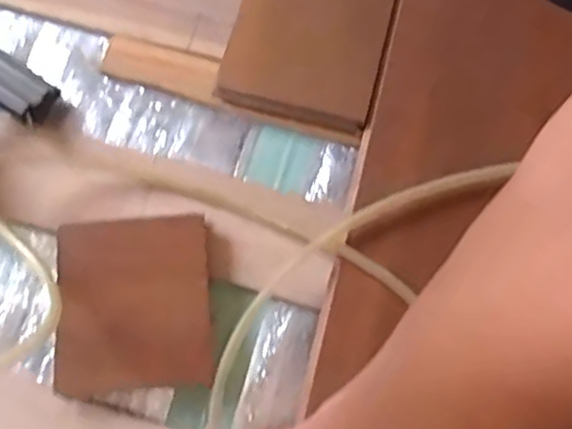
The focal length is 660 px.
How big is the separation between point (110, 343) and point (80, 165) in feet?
0.52

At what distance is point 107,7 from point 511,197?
1.460ft

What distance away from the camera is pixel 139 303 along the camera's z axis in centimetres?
46.7

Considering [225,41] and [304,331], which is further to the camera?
[225,41]

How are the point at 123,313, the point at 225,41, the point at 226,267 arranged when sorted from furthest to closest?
the point at 225,41 > the point at 226,267 > the point at 123,313

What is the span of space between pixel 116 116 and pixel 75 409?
23.7 cm

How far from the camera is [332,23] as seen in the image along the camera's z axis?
57.3 centimetres

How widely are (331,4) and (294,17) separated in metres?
0.04

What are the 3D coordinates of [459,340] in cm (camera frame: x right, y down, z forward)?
(6.9, 5.0, 27.2)

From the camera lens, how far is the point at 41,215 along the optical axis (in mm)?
505

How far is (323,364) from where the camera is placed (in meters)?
0.46

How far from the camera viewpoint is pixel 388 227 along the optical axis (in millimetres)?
501

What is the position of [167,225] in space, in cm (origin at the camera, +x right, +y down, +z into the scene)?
(-9.1, 0.8, 49.7)

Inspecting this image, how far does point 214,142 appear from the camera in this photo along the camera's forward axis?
0.55 m

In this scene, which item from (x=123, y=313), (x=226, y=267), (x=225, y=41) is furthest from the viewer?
(x=225, y=41)

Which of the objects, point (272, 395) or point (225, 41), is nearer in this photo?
point (272, 395)

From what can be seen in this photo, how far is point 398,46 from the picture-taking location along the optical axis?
0.56 metres

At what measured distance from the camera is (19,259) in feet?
1.64

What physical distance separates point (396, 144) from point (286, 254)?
12.3 centimetres

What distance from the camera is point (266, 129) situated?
1.812 feet

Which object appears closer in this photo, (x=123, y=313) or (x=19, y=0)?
(x=123, y=313)

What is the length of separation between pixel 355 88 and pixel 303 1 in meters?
0.10

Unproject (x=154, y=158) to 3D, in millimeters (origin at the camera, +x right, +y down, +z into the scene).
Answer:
(-110, -47, 536)
